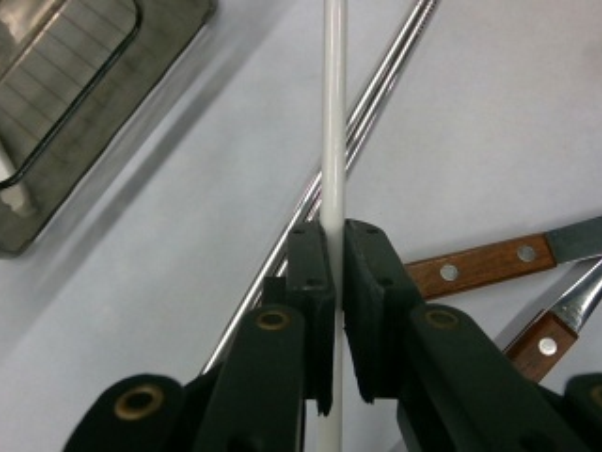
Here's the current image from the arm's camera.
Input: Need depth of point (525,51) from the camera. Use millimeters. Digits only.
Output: 162
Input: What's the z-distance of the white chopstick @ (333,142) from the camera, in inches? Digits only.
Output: 4.0
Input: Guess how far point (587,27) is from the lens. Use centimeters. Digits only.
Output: 16.1
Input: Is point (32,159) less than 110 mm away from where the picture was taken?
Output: No.
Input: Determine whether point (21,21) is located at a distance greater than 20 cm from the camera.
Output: No.
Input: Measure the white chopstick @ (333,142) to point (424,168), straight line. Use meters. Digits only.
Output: 0.073
